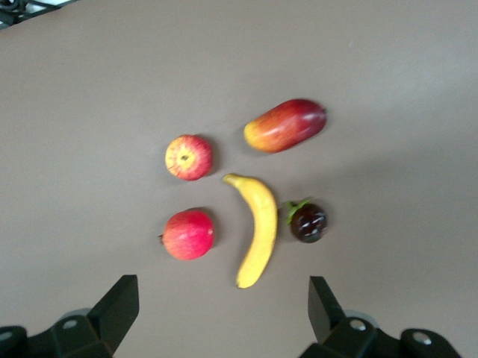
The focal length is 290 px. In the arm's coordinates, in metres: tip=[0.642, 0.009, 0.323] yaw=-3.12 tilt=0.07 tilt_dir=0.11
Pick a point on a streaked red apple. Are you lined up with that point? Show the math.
Streaked red apple: pixel (187, 157)
Where the gripper would land: (248, 203)
Gap right in the image ≈ -0.085 m
Gap up in the image ≈ 0.075 m
Image right, in the arm's axes = (cos(yaw), sin(yaw)) = (cos(-3.12), sin(-3.12)) = (-1.000, -0.022)
Image up, in the arm's axes = (-sin(yaw), cos(yaw)) = (0.022, -1.000)
Move = gap right × image right + gap up × image up = -0.085 × (-1.000, -0.022) + 0.075 × (0.022, -1.000) = (0.087, -0.073) m
Goal = tip + move = (0.642, 0.009) + (0.087, -0.073) = (0.729, -0.064) m
Length of the move = √(0.087² + (-0.073)²) = 0.114 m
Lined up (within 0.02 m)? 0.114 ≥ 0.02, so no
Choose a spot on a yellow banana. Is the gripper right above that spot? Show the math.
Yellow banana: pixel (257, 227)
Where the gripper would land: (248, 203)
Gap right in the image ≈ 0.012 m
Gap up in the image ≈ -0.037 m
Image right, in the arm's axes = (cos(yaw), sin(yaw)) = (cos(-3.12), sin(-3.12)) = (-1.000, -0.022)
Image up, in the arm's axes = (-sin(yaw), cos(yaw)) = (0.022, -1.000)
Move = gap right × image right + gap up × image up = 0.012 × (-1.000, -0.022) + (-0.037) × (0.022, -1.000) = (-0.013, 0.037) m
Goal = tip + move = (0.642, 0.009) + (-0.013, 0.037) = (0.629, 0.046) m
Length of the move = √((-0.013)² + 0.037²) = 0.039 m
Lined up (within 0.02 m)? 0.039 ≥ 0.02, so no
